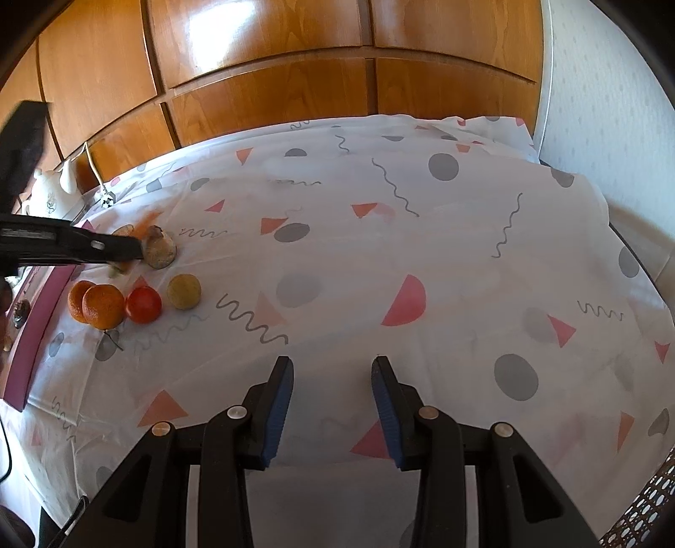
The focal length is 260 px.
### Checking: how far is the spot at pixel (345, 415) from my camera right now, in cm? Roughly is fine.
approx. 11 cm

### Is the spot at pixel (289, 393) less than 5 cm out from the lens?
no

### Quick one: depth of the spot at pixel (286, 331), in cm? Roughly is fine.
approx. 15 cm

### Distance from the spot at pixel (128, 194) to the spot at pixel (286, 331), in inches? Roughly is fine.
approx. 18 in

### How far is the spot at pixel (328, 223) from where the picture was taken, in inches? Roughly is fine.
approx. 8 in

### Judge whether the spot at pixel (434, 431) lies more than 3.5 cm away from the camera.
yes

